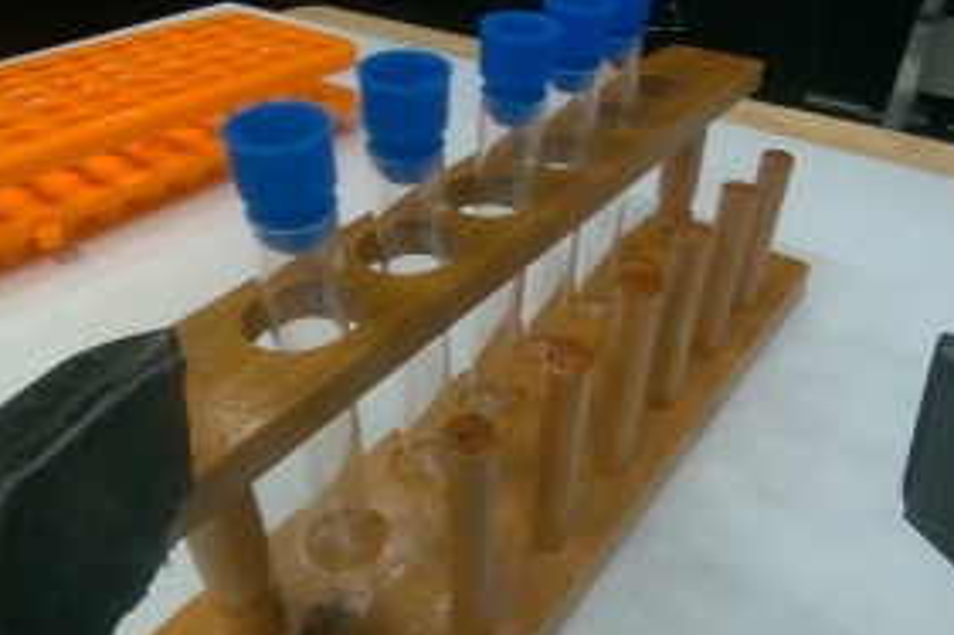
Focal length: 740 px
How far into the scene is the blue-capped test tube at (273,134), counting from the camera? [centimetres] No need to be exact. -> Approximately 12cm
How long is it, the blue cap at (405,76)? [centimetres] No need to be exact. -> Approximately 2cm
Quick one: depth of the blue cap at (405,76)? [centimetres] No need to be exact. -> Approximately 13cm
